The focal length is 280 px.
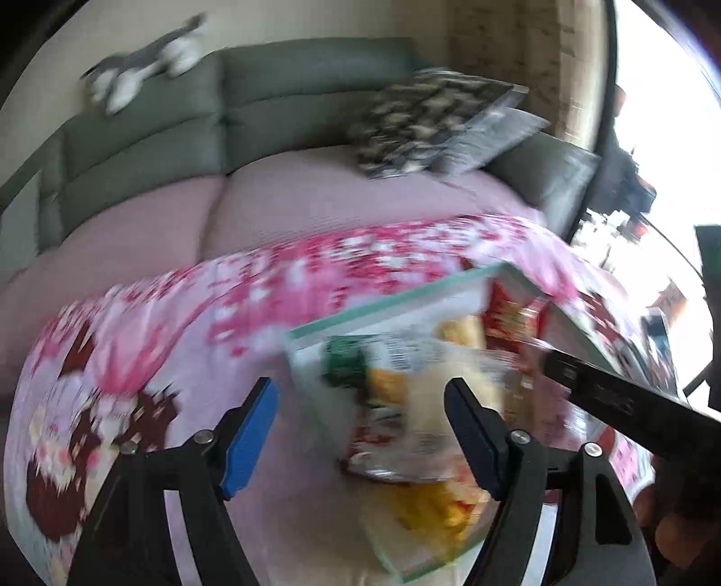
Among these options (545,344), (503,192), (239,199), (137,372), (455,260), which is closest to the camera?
(545,344)

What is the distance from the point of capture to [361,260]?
1.209ft

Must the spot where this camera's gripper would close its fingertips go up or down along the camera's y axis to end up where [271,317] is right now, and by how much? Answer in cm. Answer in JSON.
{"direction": "up", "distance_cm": 2.7}

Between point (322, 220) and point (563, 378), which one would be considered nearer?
point (563, 378)

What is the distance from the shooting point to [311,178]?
0.56 metres

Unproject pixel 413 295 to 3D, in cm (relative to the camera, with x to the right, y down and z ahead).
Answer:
(5.8, -1.6, 29.5)

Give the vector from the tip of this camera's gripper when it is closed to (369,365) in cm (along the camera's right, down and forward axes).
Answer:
(0.7, 0.5, 6.6)

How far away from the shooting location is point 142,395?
22.1cm

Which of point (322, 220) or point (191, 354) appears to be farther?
point (322, 220)

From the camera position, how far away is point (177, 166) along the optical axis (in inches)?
27.03

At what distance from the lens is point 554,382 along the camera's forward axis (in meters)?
0.17

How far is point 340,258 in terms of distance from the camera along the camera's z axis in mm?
370

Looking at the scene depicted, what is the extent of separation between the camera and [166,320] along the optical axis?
29.1 centimetres

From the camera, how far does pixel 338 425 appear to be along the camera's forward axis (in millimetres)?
218

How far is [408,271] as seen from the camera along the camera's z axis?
1.157 feet

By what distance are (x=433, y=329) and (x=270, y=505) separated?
0.23 m

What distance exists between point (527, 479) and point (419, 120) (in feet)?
2.08

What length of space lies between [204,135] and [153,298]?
0.73m

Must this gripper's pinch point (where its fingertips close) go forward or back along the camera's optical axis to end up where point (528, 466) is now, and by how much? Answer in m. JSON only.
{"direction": "back", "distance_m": 0.074}

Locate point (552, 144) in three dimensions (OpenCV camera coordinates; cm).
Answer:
(53.5, -46.0, 52.2)

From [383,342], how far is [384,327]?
77 mm

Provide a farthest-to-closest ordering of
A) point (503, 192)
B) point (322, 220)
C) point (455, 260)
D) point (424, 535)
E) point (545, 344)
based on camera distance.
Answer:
point (503, 192), point (322, 220), point (455, 260), point (545, 344), point (424, 535)

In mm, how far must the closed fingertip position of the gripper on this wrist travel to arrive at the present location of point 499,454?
77

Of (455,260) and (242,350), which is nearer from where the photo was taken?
(242,350)

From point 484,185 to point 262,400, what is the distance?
0.68 meters

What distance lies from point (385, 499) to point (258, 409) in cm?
12.6

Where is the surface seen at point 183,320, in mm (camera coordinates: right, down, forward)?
(-218, 12, 293)
